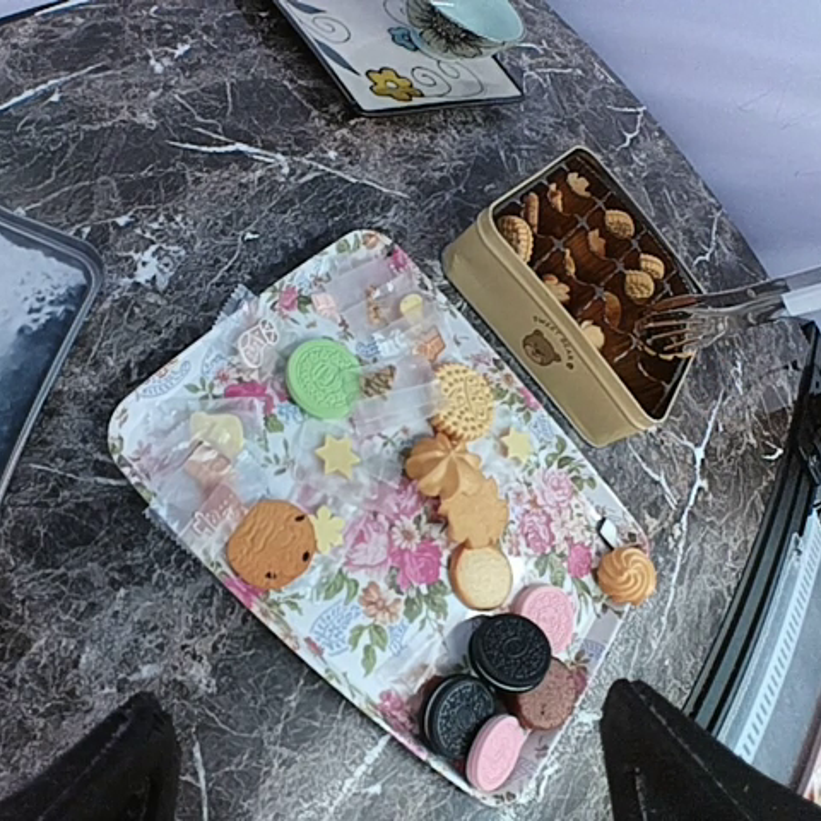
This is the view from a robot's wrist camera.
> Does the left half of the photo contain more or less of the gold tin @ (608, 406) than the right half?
less
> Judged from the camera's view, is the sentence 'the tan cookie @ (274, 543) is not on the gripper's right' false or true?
true
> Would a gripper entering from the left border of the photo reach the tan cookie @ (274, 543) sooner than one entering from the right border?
yes
